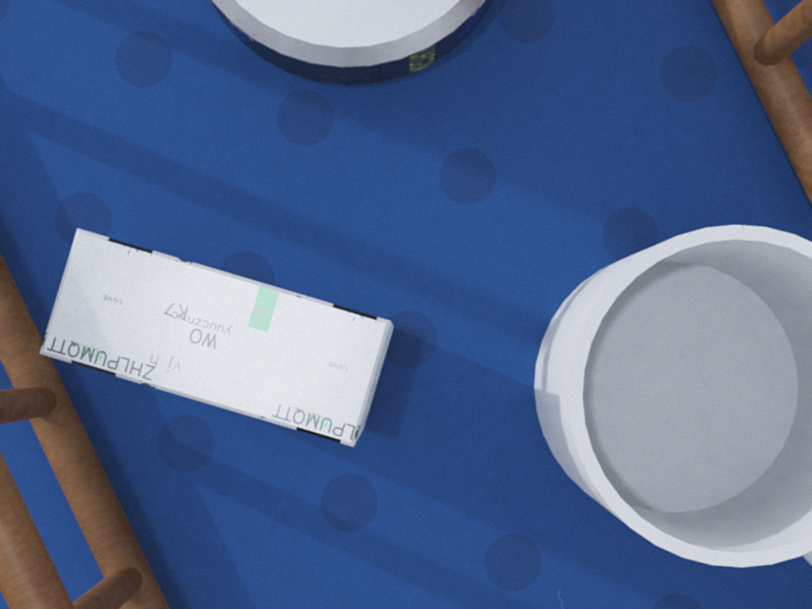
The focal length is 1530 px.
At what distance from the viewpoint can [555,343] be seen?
1.207 ft

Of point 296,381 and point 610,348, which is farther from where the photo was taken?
point 610,348

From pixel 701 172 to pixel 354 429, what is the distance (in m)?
0.136

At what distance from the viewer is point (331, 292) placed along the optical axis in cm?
40.7

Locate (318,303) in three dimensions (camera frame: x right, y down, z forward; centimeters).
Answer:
(-1.9, 0.0, 32.7)

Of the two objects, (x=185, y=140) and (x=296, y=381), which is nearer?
(x=296, y=381)

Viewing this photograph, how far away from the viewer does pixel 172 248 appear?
1.336 feet

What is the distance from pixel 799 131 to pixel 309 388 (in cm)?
15.3

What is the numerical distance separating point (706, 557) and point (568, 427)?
3.9 cm

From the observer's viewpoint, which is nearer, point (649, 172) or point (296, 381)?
point (296, 381)

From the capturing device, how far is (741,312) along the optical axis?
1.321 feet

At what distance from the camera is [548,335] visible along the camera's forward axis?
0.395 meters

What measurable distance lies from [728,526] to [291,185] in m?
0.143

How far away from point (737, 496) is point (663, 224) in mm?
74

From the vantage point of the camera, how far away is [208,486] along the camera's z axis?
40.5cm

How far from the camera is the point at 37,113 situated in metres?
0.408

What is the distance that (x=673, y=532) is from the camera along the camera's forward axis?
0.343m

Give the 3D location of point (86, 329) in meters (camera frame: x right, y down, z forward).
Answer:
(-0.068, 0.005, 0.327)

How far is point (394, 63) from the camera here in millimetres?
382

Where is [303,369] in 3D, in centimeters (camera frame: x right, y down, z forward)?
(-2.2, 1.4, 32.7)

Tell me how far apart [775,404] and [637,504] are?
0.045 metres
